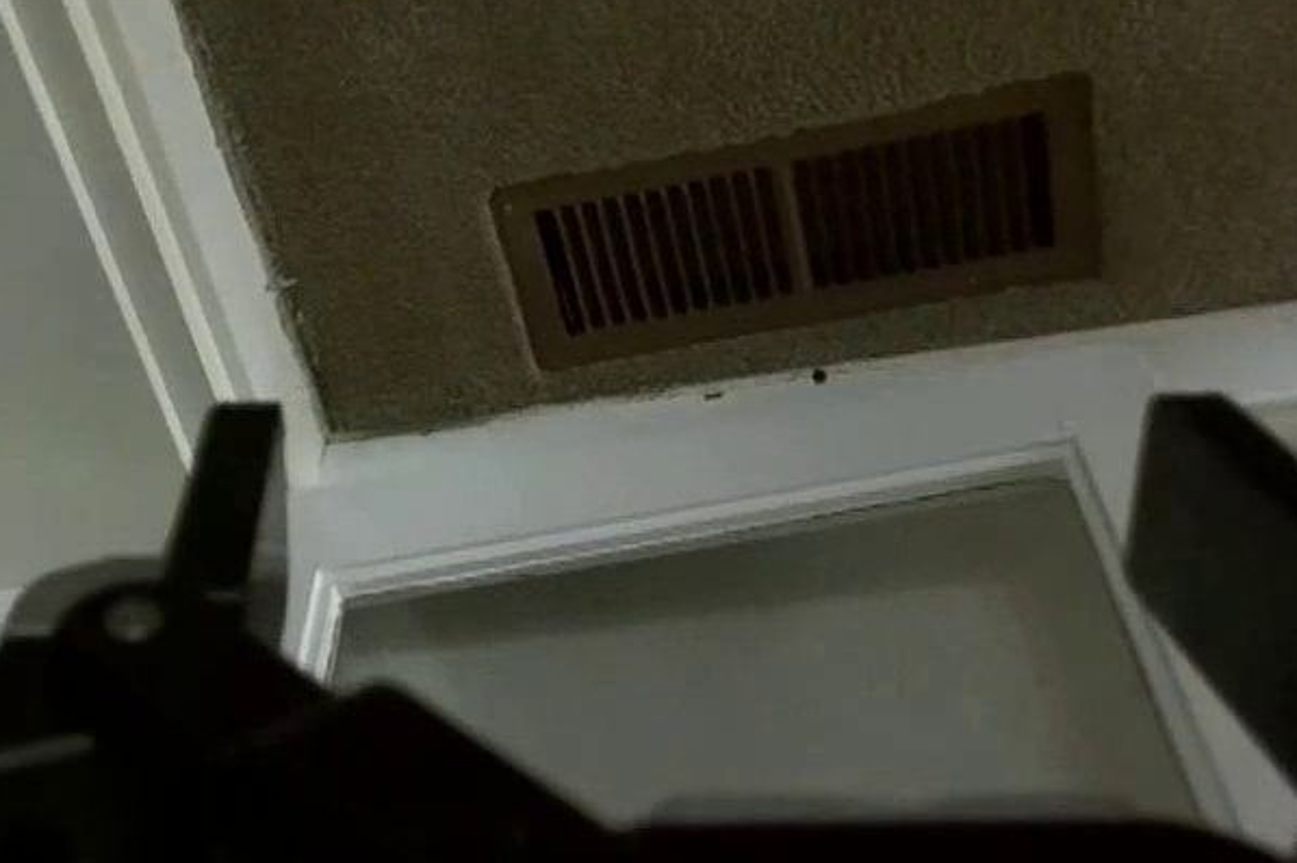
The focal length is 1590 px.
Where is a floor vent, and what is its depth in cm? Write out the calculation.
Pixel: (922, 204)
Opposite edges: (513, 275), (1094, 172)
Span in pixels = √((1094 − 513)² + (275 − 172)²) = 590 px
Physical span ≈ 33.1 cm
Depth = focal length × physical span ÷ span in pixels = 1590 × 33.1 ÷ 590 = 89.2 cm
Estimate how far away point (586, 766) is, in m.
0.740
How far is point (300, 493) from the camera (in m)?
0.924
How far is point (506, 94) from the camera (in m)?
0.890
